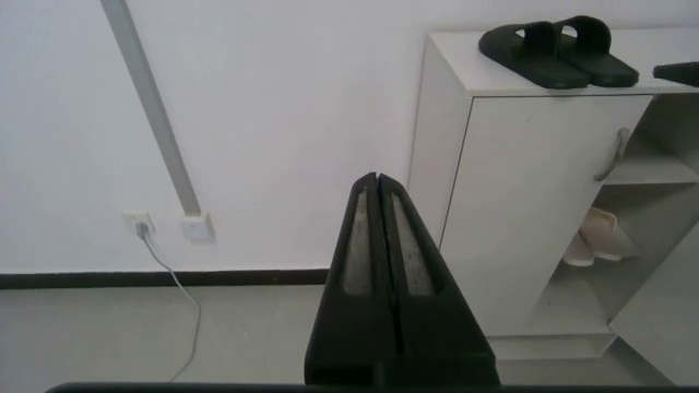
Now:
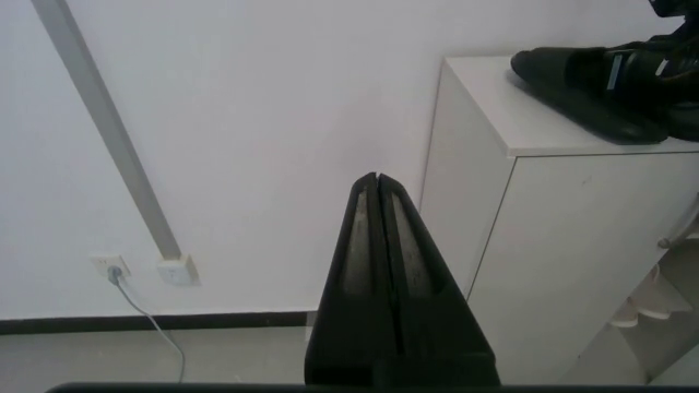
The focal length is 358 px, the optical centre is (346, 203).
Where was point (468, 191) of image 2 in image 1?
[443, 137]
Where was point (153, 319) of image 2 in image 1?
[175, 275]
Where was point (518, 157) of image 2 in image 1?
[474, 97]
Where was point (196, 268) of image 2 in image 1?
[213, 224]
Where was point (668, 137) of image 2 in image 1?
[589, 84]
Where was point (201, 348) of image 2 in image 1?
[216, 301]
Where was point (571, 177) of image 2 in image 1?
[518, 116]
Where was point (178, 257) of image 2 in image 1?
[198, 213]
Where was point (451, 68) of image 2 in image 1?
[433, 41]
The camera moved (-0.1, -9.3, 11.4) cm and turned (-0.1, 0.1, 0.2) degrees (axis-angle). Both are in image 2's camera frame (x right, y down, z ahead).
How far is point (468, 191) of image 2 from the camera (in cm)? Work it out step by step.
In image 1: (443, 137)
Lens distortion: small
Corrected for the turn = (443, 137) rotated by (0.1, -0.1, -0.2) degrees = (442, 136)
Shift in y = 136 − 191 = -55 px
Pixels from centre = 136 − 203 = -67 px
Depth = (focal length × move down − pixels from centre × move ahead) / shift = (358 × (-9.3) − (-67) × 11.4) / (-55) = (-3329.4 − (-763.8)) / (-55) = -2565.6 / (-55) = 46.6 cm
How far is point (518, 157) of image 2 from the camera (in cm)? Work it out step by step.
In image 1: (474, 97)
Lens distortion: small
Corrected for the turn = (474, 97) rotated by (0.1, -0.1, -0.2) degrees = (473, 96)
Shift in y = 96 − 157 = -61 px
Pixels from centre = 96 − 203 = -107 px
Depth = (focal length × move down − pixels from centre × move ahead) / shift = (358 × (-9.3) − (-107) × 11.4) / (-61) = (-3329.4 − (-1219.8)) / (-61) = -2109.6 / (-61) = 34.6 cm
